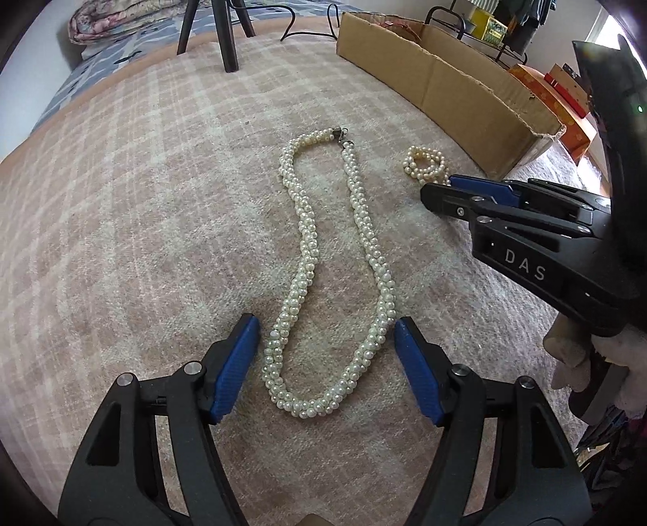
what is distance of the surface at (409, 147) to the camera
Options: 0.259 m | 0.396 m | 0.604 m | 0.170 m
Answer:
0.170 m
Is the surface at (391, 333) more distant from the camera than 0.2 m?
Options: No | Yes
Answer:
No
What's the camera's distance to the surface at (482, 363)?
Options: 0.052 m | 0.011 m | 0.114 m | 0.024 m
Answer:
0.114 m
Estimate the camera's range to the surface at (393, 403).
Options: 0.103 m | 0.068 m | 0.045 m
Answer:
0.103 m
whats closer to the camera the surface at (176, 66) or the surface at (383, 456)
Options: the surface at (383, 456) | the surface at (176, 66)
Answer:
the surface at (383, 456)
Camera-to-surface at (132, 110) range?
Options: 0.283 m | 0.095 m | 0.164 m | 0.055 m
Answer:
0.164 m
